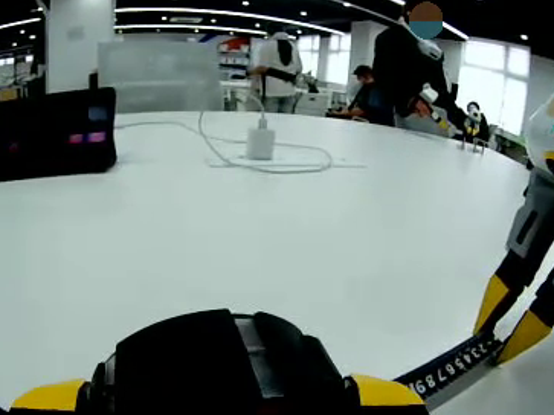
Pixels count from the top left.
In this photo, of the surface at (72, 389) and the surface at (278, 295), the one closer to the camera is the surface at (72, 389).
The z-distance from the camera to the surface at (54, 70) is 346.4 centimetres.
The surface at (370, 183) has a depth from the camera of 51.8 centimetres.
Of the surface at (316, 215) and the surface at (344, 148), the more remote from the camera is the surface at (344, 148).
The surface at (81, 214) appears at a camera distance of 30.1 centimetres.
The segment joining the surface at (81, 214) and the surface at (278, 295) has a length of 22.9 centimetres.
